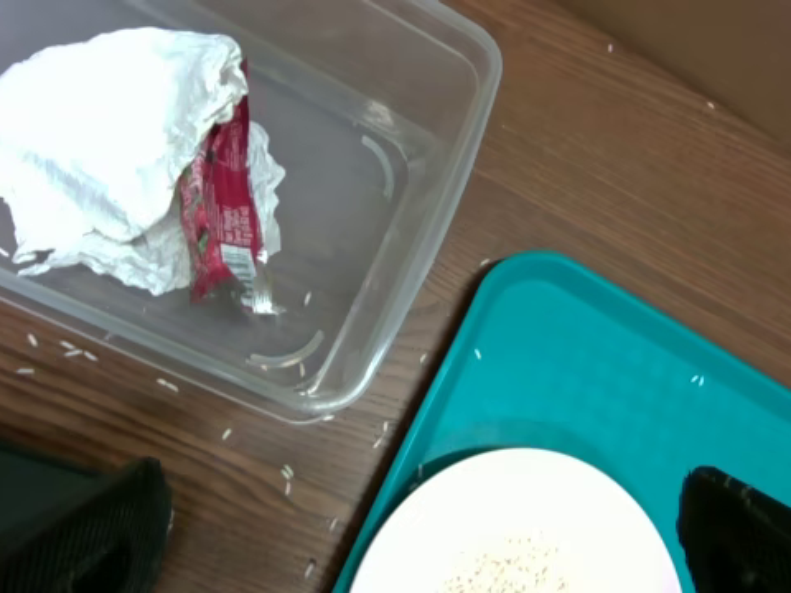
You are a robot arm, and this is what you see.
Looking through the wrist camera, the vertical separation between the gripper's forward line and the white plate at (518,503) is 6 in down.
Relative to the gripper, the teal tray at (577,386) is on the right.
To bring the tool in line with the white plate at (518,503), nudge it right.
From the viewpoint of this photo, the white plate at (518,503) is 11 in away.
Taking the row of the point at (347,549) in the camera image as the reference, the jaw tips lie above it.
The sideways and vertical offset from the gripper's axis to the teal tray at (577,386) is 4 in right and 5 in down.
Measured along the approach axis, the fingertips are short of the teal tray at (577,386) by 8 in.
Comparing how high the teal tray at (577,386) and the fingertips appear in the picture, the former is higher.
